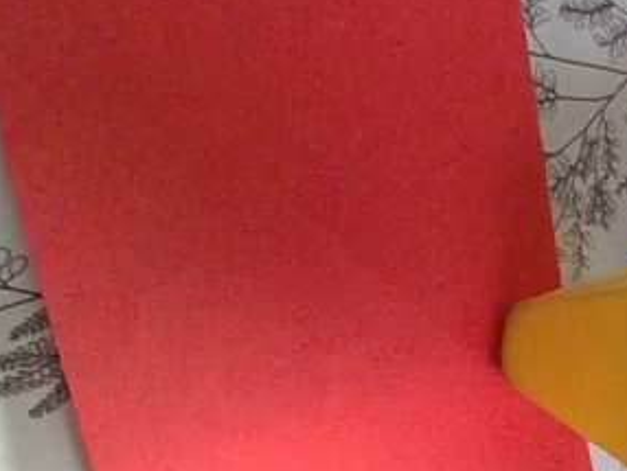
> Which is the closer of the two, the point at (365, 342) or the point at (130, 373)?
The nearer one is the point at (130, 373).
> Estimate the camera's range to the point at (215, 410).
Estimated at 13.3 cm.
> How far away from the viewer does the point at (108, 167) sit?
Looks like 12.6 cm.
> The point at (522, 95) closer than the point at (95, 29)? Return a boolean.
False
